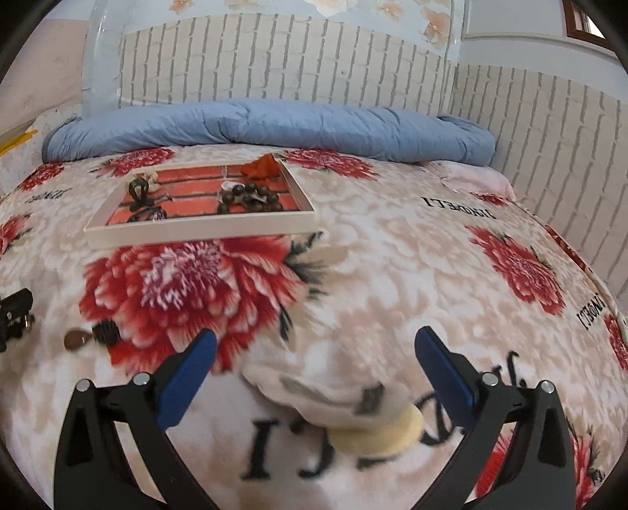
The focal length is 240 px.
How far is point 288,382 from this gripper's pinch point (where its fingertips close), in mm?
62

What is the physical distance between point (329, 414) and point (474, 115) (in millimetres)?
1368

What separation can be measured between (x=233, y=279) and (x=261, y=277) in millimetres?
30

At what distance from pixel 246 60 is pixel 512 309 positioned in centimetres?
129.4

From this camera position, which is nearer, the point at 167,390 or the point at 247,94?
the point at 167,390

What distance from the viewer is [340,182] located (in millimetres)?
477

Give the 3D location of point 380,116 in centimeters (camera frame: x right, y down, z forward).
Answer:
(24.2, -52.2, 76.5)

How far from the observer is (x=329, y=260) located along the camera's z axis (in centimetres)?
29.4

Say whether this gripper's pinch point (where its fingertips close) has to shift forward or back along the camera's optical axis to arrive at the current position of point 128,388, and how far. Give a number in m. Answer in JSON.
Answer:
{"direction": "back", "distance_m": 0.075}

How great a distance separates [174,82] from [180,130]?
1.766ft

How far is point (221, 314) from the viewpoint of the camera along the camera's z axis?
8.18 inches

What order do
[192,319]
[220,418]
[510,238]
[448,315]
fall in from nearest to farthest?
1. [220,418]
2. [192,319]
3. [448,315]
4. [510,238]

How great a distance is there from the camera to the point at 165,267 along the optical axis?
0.232 metres

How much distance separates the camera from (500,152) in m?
0.763

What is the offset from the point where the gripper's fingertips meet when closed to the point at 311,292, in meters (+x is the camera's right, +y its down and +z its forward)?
(-0.005, 0.000, 0.118)

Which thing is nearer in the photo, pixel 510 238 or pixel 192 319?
pixel 192 319

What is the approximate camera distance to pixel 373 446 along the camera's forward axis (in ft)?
0.343

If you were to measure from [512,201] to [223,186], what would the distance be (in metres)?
1.023

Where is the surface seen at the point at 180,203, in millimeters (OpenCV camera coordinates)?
(-220, -88, 346)

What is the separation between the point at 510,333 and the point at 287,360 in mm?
269

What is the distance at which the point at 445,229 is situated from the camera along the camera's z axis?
16.27 inches

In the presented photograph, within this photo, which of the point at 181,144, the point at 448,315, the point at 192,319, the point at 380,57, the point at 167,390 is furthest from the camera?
the point at 380,57

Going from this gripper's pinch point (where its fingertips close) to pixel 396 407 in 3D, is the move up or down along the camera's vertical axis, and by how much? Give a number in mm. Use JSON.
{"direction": "down", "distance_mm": 51}

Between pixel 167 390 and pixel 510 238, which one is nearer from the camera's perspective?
pixel 167 390

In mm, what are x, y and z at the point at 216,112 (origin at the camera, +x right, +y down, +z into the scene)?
(-321, -476, 641)

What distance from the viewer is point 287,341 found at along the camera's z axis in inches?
7.79

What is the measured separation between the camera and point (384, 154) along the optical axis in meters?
0.761
